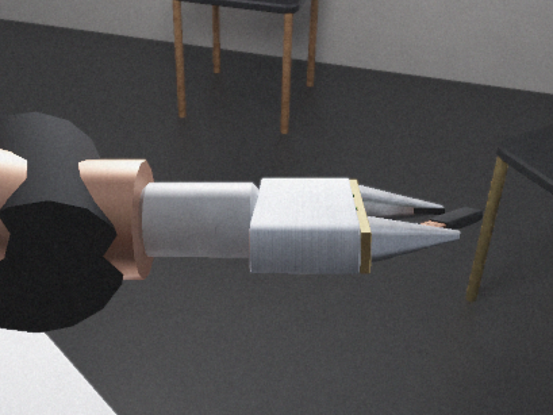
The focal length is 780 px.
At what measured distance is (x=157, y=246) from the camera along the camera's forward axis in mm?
471

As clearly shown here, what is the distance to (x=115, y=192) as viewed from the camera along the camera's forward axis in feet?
1.496

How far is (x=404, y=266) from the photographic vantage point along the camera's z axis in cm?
212.7

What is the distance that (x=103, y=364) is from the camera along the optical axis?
5.915 ft
